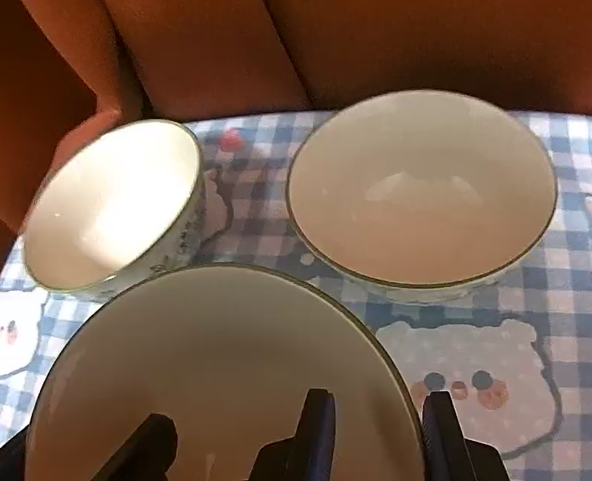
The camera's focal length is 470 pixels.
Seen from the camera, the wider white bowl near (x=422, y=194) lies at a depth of 9.9 inches.
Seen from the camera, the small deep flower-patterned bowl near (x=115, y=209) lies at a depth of 12.0 inches.
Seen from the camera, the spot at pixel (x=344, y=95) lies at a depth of 13.7 inches.
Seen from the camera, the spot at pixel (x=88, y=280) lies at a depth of 11.1 inches.
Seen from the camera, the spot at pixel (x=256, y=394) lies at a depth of 5.7 inches.
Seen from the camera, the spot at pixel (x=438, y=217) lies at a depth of 9.6 inches.
